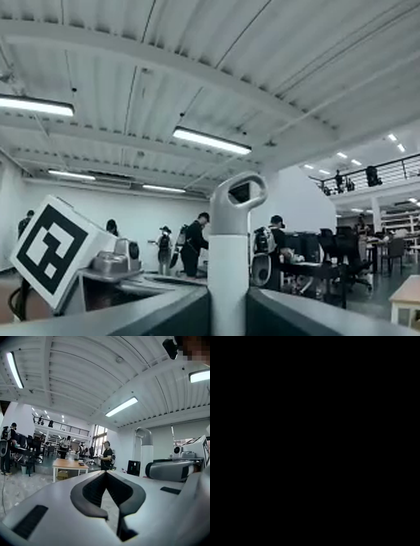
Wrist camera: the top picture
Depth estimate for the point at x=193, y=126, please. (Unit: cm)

284.4 cm

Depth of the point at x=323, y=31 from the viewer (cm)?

132.1 cm

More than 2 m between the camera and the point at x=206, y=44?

No

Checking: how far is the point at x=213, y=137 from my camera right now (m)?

2.546 m

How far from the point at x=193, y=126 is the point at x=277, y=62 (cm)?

148.6 cm

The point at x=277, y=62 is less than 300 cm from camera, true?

Yes

